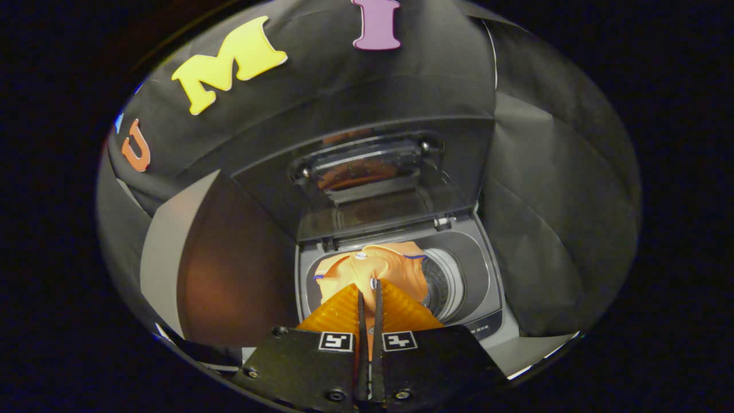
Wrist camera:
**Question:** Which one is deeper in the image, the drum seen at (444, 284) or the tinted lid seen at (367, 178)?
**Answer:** The drum is more distant.

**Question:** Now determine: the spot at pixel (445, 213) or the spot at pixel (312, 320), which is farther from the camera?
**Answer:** The spot at pixel (445, 213), it's more distant.

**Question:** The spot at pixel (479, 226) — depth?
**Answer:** The camera is 32.7 cm from the spot at pixel (479, 226).

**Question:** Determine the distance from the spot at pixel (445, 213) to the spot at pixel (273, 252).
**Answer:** 34.5 cm or so.

